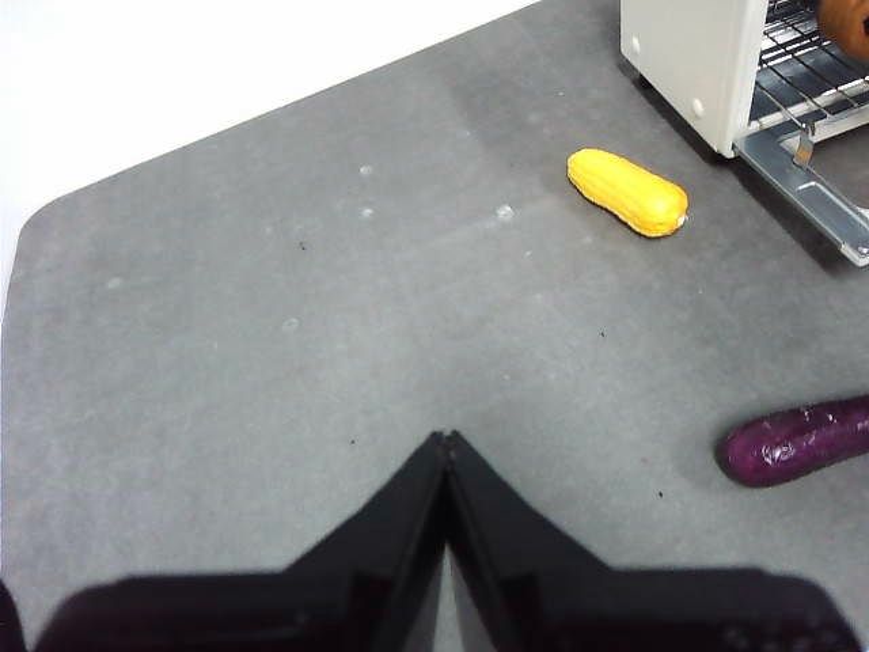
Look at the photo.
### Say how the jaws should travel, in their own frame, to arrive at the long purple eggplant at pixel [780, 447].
20.1 centimetres to the right, 12.9 centimetres down, 22.0 centimetres forward

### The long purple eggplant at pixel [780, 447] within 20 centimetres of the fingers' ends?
no

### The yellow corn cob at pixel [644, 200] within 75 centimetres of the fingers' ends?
yes

